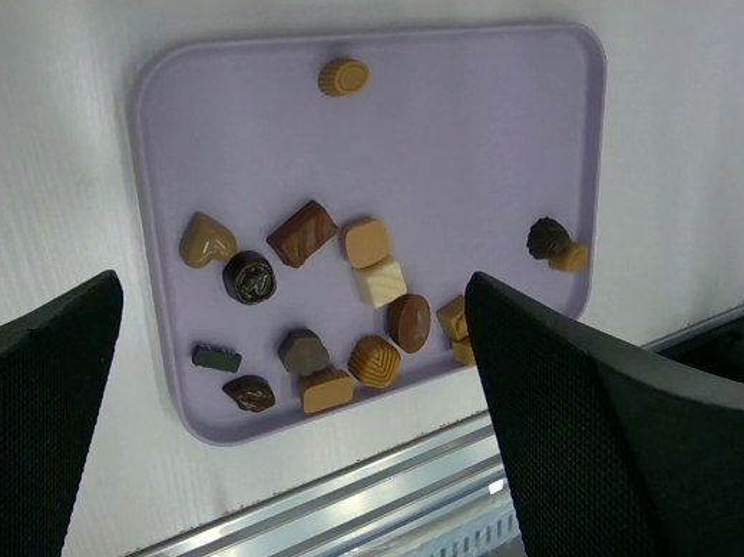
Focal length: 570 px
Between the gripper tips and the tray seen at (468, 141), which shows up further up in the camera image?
The tray seen at (468, 141) is further up in the camera image.
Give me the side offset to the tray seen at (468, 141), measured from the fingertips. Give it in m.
Maybe 0.106 meters to the right.
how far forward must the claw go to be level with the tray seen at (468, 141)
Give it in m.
Roughly 0.178 meters.
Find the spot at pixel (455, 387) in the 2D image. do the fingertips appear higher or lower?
The fingertips are higher in the 2D image.
